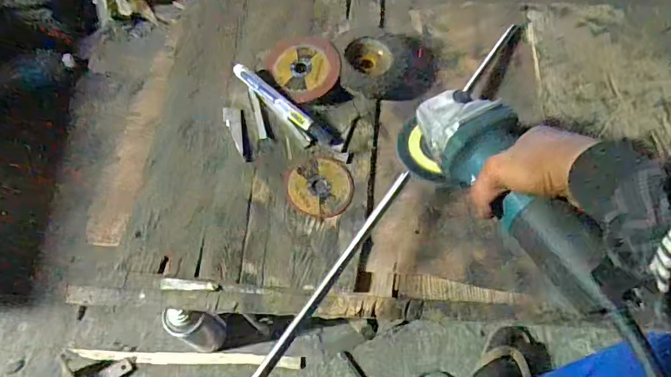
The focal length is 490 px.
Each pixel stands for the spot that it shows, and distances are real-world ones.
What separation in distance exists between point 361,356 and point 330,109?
0.477m

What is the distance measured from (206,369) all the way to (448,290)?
0.525 m

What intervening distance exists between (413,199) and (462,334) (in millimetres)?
423

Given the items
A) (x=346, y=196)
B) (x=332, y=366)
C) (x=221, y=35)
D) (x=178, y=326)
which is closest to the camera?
(x=346, y=196)

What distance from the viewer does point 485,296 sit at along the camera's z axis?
0.503m

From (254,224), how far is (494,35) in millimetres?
405

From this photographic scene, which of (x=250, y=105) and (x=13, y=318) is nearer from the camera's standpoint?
(x=250, y=105)

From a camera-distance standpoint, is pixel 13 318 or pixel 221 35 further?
pixel 13 318

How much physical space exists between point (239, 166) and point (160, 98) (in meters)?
0.128

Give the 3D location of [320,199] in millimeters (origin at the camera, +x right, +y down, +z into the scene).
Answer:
(-17, 12, 525)

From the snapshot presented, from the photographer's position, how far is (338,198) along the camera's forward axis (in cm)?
52.9

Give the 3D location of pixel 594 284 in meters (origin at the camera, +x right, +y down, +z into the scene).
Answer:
(0.192, 0.071, 0.363)

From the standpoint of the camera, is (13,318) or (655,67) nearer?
(655,67)

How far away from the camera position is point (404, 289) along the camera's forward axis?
50.3 centimetres

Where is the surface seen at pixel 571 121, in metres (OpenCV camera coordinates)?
(0.282, -0.081, 0.584)

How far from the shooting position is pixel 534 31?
63.6 cm

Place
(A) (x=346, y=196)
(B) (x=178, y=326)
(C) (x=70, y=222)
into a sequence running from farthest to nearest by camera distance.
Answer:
(C) (x=70, y=222)
(B) (x=178, y=326)
(A) (x=346, y=196)

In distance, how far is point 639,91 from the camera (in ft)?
1.976

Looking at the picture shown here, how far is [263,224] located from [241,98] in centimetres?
15.2

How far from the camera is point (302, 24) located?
0.627 metres

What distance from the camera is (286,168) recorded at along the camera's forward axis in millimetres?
534

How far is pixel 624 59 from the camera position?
2.055 feet

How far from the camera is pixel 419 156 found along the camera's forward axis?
510 millimetres
